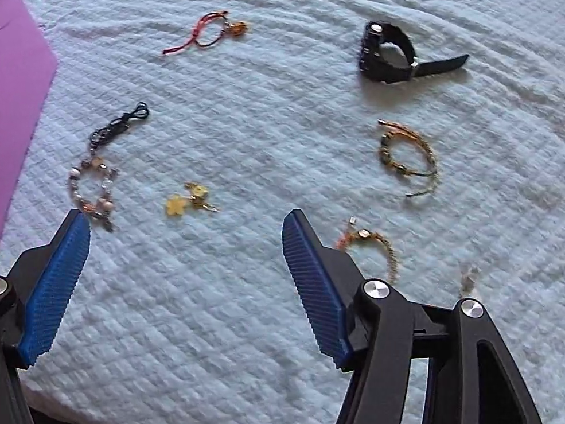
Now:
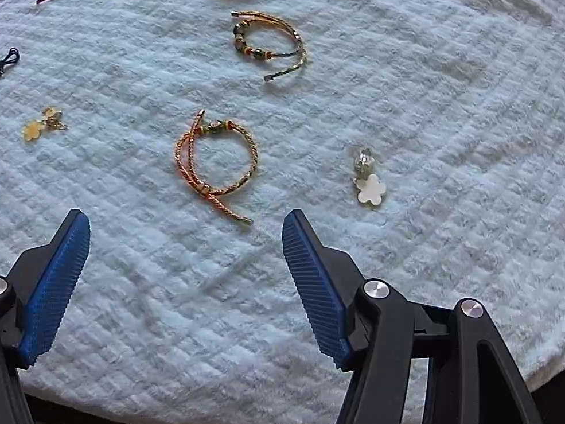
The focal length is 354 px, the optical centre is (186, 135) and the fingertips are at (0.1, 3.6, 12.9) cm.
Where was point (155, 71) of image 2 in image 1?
[308, 169]
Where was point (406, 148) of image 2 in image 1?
[499, 268]
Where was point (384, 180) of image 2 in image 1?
[480, 293]
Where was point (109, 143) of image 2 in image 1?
[263, 235]
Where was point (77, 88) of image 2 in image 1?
[225, 168]
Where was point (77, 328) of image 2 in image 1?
[219, 399]
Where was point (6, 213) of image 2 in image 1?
[143, 285]
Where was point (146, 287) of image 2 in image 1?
[295, 370]
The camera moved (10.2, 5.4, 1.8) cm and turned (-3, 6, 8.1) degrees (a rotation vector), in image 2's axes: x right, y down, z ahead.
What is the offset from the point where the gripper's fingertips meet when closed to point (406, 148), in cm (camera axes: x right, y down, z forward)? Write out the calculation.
In image 1: (499, 268)
Lens distortion: too large to triangulate
Estimated depth ≈ 19.8 cm
Right of the camera ≈ 14.4 cm
Down from the camera ≈ 0.9 cm
Offset = (right, down, depth) - fingertips = (14.4, 0.9, 19.8) - (0.1, 3.6, 12.9) = (14.3, -2.7, 6.9) cm
If I closed now, would that point be between the fingertips? no
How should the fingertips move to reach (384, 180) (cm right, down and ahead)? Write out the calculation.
In image 1: (480, 293)
Lens distortion: too large to triangulate
Estimated depth ≈ 19.4 cm
Right of the camera ≈ 12.3 cm
Down from the camera ≈ 2.8 cm
Offset = (right, down, depth) - fingertips = (12.3, 2.8, 19.4) - (0.1, 3.6, 12.9) = (12.2, -0.8, 6.5) cm
If I closed now, would that point be between the fingertips? no
